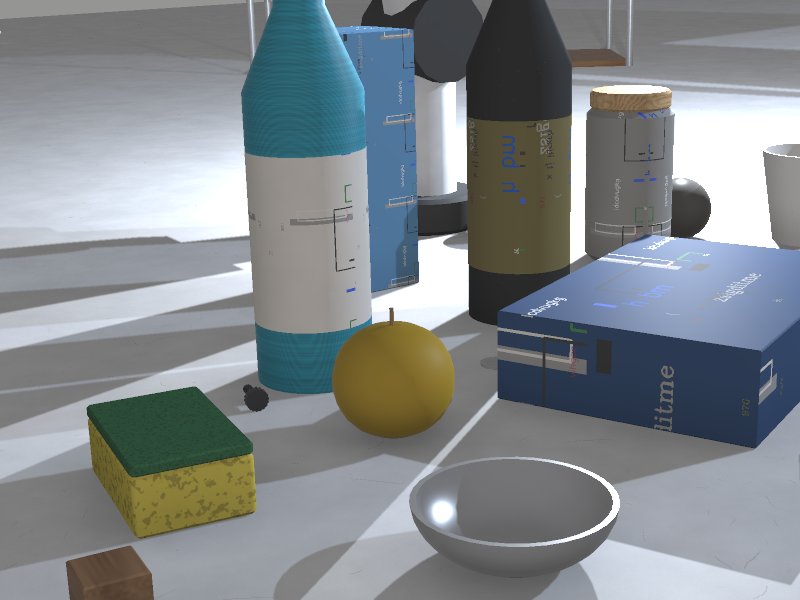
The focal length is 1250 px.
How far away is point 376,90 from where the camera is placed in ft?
3.196

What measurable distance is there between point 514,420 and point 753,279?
0.196 m

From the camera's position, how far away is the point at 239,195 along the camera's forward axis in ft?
4.666

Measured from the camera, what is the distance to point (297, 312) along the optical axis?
0.775m

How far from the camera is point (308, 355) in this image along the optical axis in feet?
2.566

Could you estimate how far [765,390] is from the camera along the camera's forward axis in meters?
0.687

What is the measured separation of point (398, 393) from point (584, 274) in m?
0.207

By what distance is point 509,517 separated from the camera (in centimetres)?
60.3

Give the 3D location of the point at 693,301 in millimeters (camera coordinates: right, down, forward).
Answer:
(179, 1, 765)

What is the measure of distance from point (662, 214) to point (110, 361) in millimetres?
483

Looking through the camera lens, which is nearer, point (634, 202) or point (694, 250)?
point (694, 250)

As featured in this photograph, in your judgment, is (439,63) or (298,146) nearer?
(298,146)

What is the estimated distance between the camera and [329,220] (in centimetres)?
76.2

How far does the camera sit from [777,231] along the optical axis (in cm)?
113.6

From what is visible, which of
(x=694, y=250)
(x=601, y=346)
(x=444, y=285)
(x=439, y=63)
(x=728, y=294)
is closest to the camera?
(x=601, y=346)

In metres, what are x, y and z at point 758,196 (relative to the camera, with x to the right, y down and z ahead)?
(0.384, -0.111, 1.341)

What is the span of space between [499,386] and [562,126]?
0.218 m
